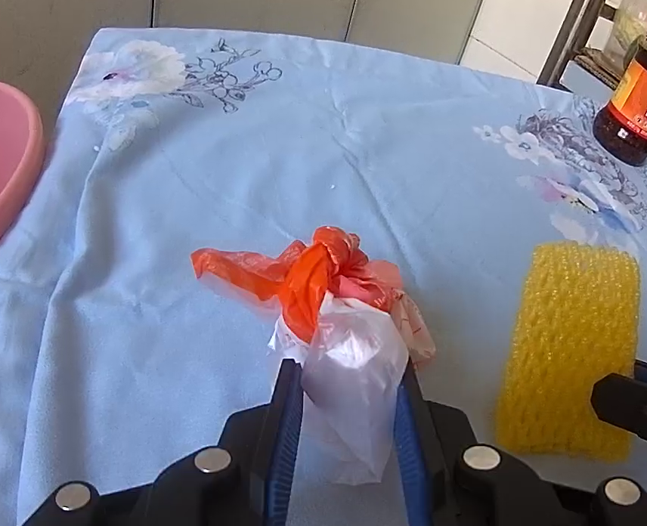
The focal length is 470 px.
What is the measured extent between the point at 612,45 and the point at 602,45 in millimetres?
33

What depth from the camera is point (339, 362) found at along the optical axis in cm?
10.6

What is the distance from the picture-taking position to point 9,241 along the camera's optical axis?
6.26 inches

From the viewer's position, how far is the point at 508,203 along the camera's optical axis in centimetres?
26.3

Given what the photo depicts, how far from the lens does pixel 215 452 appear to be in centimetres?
8.2

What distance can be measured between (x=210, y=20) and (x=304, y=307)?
2.436ft

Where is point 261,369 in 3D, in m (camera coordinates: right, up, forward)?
(-0.021, -0.037, 0.157)

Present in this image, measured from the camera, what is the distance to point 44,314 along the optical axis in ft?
0.470

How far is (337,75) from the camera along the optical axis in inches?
12.45

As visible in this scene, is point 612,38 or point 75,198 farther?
point 612,38

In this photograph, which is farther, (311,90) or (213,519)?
(311,90)

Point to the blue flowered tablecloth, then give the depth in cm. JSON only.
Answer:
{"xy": [231, 167], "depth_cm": 23.0}

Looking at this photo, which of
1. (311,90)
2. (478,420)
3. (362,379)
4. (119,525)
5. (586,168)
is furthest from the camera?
(586,168)

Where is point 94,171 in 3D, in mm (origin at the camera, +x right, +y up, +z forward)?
(-108, 42, 198)

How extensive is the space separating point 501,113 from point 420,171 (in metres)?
0.135

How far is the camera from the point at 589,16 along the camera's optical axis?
439 millimetres

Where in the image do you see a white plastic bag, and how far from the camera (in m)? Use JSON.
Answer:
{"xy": [352, 371], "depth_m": 0.105}

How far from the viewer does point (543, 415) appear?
0.144 m

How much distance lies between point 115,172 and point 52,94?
59.6 cm
